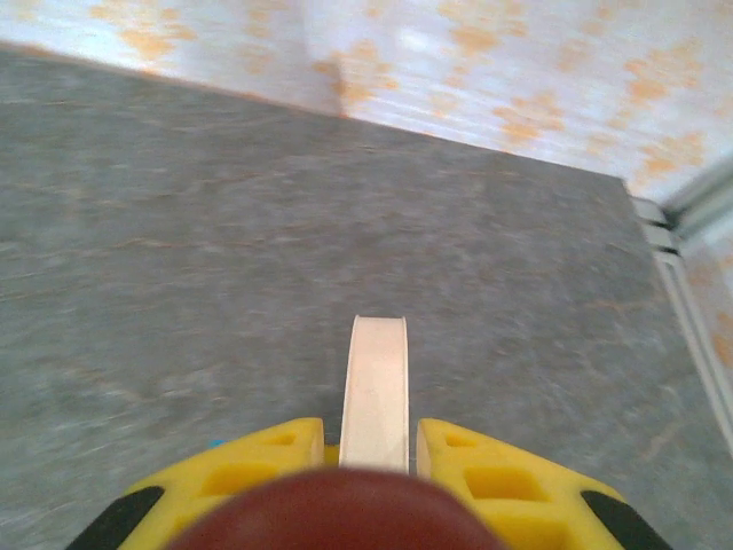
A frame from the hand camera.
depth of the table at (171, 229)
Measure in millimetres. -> 263mm
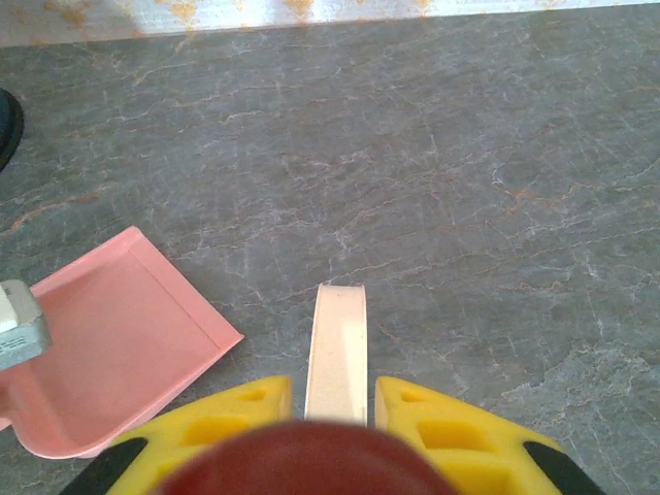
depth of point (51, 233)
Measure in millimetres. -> 356mm
